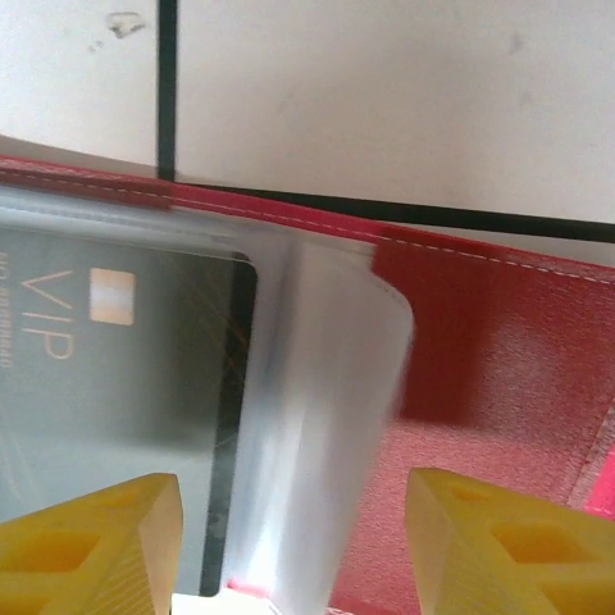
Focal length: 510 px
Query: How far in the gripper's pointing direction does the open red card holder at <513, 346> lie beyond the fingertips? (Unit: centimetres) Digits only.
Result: 2.5
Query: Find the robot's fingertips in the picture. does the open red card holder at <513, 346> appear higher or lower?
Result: higher
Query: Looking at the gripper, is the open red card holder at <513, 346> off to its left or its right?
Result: right
